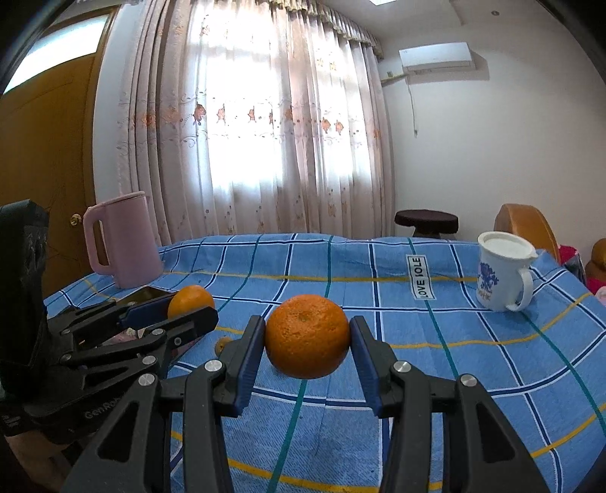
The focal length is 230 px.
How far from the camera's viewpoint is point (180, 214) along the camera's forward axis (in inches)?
40.34

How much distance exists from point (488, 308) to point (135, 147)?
1.31 m

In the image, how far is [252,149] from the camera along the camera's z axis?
1242mm

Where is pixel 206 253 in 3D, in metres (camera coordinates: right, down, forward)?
(-0.225, -0.018, 0.494)

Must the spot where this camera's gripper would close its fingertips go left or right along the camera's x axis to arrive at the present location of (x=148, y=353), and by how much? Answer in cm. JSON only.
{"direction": "left", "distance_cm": 8.1}

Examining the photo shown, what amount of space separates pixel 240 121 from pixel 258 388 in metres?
1.35

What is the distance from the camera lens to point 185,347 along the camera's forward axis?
243mm

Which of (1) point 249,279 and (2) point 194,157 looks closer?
(1) point 249,279

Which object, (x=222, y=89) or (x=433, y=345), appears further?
(x=222, y=89)

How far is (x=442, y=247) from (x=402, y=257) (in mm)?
82

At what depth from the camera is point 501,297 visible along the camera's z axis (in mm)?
238

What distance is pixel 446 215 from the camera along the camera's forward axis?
70.59 inches

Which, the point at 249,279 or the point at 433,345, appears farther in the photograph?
the point at 249,279

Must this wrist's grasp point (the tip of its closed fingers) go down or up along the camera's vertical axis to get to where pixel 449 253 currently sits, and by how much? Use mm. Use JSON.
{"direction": "up", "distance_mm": 49}

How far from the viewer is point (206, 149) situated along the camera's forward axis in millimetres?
1014

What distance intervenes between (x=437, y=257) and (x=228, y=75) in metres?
1.41

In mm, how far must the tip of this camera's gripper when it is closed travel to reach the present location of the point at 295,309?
21

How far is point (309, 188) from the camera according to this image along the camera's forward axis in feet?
5.09

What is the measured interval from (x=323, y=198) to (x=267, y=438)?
1.65 metres

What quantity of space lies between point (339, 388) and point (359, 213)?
6.556 feet

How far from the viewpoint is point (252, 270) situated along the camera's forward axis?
44.2cm

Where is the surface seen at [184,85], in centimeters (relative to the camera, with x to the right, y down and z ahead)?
(-64.4, -93.4, 84.2)

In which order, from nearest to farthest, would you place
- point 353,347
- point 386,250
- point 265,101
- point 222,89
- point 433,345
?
point 353,347
point 433,345
point 386,250
point 222,89
point 265,101

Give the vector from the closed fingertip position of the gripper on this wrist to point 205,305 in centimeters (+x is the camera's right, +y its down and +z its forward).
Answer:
(-7.1, -0.6, 2.1)

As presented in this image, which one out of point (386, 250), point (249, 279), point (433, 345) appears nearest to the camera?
point (433, 345)

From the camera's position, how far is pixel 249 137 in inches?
47.42

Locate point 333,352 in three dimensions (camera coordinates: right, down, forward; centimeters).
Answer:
(1.3, 4.2, 10.1)
